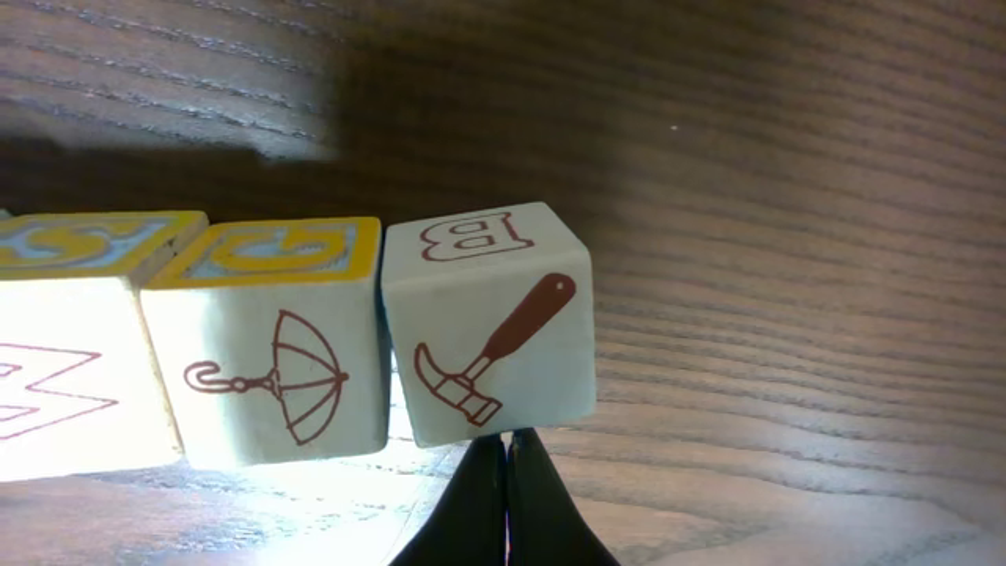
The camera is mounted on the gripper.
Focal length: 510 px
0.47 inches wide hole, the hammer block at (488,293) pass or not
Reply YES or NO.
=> NO
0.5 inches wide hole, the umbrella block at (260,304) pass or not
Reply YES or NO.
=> NO
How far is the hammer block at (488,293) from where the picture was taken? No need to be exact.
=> ~7 centimeters
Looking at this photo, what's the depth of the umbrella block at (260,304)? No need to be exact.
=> ~7 centimeters
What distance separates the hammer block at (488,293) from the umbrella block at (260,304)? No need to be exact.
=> ~3 centimeters
